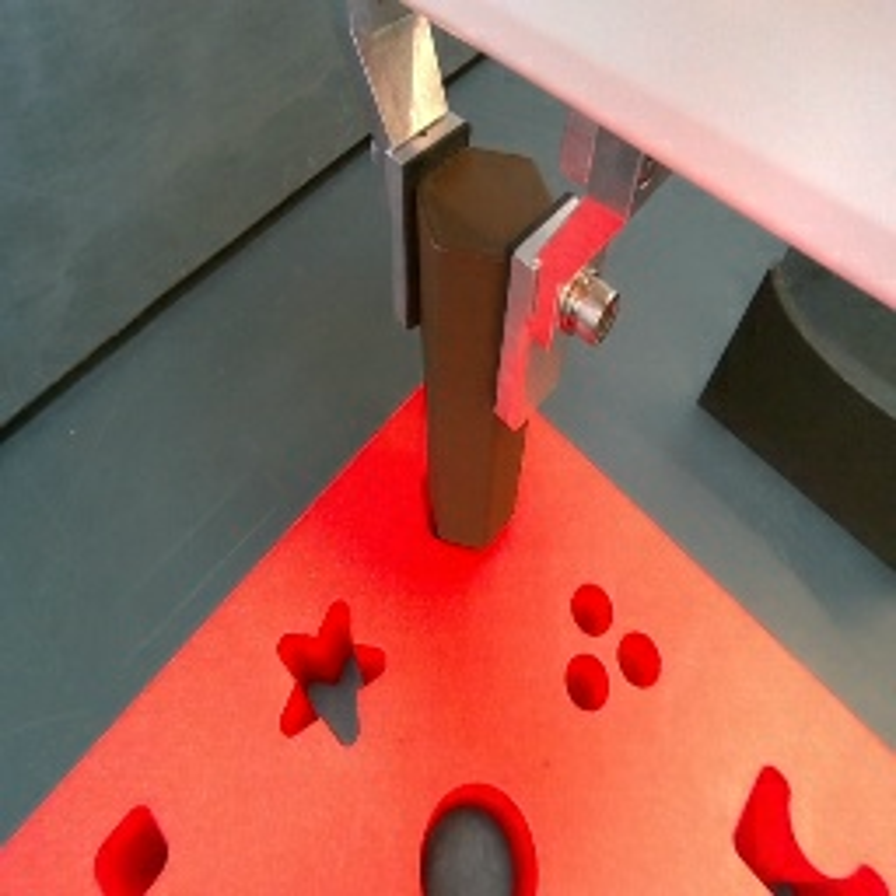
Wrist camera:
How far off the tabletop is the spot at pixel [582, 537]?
50 mm
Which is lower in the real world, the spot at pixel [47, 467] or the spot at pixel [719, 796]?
the spot at pixel [47, 467]
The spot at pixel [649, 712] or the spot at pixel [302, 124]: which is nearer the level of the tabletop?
the spot at pixel [302, 124]
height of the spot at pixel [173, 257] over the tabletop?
16 mm
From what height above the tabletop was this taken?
239 mm
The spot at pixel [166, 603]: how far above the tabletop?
0 mm
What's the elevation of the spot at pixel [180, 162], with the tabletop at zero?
40 mm
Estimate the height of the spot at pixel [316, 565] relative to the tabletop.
49 mm
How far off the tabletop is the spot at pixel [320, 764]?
50 mm
